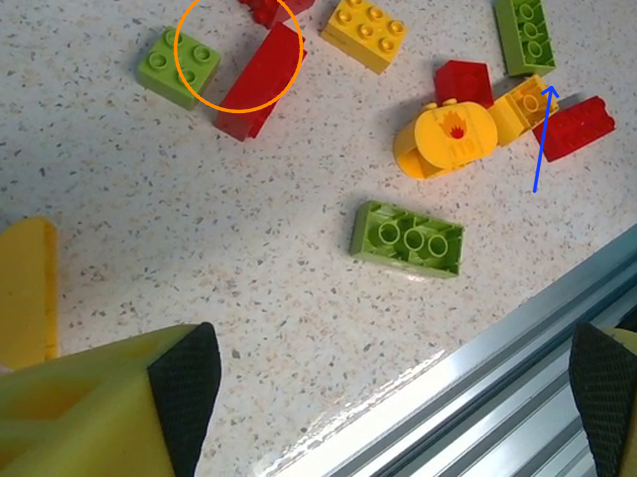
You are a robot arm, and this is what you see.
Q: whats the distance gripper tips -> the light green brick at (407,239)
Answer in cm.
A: 21.0 cm
